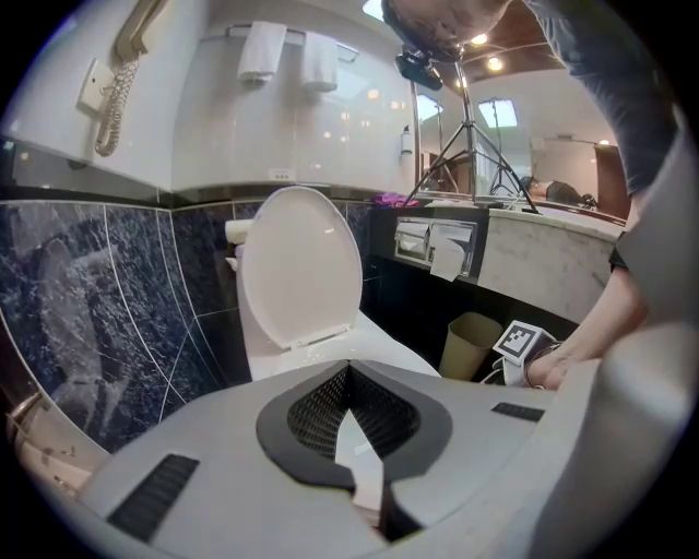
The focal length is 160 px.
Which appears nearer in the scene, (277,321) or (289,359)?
(289,359)

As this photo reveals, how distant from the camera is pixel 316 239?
47.4 centimetres

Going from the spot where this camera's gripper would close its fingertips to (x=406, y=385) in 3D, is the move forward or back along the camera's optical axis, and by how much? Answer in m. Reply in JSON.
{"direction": "back", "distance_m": 0.041}

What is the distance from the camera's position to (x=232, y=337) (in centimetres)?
61.8

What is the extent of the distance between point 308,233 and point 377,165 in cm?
56.4

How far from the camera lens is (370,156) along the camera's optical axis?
688 mm

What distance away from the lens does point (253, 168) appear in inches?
18.98

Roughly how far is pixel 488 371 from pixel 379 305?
712 mm

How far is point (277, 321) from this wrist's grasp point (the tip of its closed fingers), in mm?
378

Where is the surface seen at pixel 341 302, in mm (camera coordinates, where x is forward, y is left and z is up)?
(522, 15, -82)

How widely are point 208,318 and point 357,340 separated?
1.962 feet

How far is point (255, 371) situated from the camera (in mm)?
372

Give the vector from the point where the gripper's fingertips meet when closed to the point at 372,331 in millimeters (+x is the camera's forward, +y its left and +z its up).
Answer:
(427, -83, -129)

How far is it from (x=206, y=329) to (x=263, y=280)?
17.60 inches

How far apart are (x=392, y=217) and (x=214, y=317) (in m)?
0.844

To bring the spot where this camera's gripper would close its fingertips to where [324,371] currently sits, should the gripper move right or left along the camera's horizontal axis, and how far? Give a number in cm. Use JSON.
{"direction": "left", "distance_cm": 2.0}

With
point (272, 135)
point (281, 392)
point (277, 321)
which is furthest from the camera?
point (272, 135)

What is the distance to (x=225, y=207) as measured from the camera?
478mm

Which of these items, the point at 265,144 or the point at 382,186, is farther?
the point at 382,186

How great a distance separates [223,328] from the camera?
1.930ft

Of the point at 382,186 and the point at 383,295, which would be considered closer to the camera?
the point at 382,186

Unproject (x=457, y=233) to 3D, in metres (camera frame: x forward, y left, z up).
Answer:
(0.446, -0.343, 0.137)

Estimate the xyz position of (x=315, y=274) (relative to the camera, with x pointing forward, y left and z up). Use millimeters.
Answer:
(478, 90, 8)

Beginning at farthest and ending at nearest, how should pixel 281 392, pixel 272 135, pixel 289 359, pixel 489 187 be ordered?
pixel 489 187, pixel 272 135, pixel 289 359, pixel 281 392

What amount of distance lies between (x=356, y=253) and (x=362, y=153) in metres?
0.520

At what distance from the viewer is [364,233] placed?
31.56 inches

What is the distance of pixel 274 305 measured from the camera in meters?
0.422
